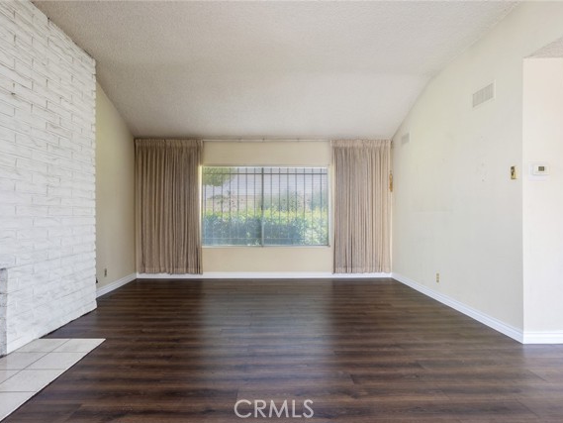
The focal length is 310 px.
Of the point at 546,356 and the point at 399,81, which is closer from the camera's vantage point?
the point at 546,356

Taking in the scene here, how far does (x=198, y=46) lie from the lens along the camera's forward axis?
3.47 m

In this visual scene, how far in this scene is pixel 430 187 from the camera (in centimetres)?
423

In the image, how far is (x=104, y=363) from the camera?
90.9 inches

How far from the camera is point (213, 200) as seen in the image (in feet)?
18.8

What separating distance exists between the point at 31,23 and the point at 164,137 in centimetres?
284

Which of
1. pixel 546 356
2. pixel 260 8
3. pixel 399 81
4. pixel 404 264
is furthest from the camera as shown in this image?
pixel 404 264

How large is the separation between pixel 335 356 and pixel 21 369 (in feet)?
7.55

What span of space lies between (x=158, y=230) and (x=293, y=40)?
3.81 meters

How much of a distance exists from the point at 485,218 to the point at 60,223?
426 centimetres

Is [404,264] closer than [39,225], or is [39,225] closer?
[39,225]

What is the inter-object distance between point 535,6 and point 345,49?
1665 mm

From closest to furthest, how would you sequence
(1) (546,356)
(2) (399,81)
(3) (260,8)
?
(1) (546,356)
(3) (260,8)
(2) (399,81)

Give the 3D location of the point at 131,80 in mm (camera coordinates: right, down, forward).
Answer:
(-2014, -1747, 4130)

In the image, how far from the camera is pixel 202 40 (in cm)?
338

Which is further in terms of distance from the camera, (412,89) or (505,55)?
(412,89)

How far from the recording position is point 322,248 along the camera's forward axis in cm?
568

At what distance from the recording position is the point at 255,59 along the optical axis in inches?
148

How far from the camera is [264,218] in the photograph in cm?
574

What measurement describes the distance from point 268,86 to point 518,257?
347 cm

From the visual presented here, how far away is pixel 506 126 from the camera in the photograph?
292cm

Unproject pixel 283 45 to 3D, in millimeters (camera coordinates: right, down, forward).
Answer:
(19, -1843, 3460)

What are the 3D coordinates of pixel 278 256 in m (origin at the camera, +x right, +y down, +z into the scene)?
(-0.06, 0.81, 5.66)
